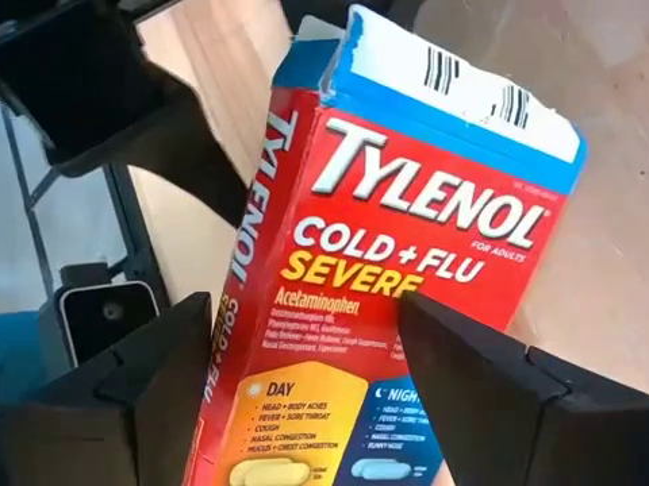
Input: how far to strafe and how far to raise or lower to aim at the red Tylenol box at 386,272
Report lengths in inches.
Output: 0.5 in right, then 0.7 in up.
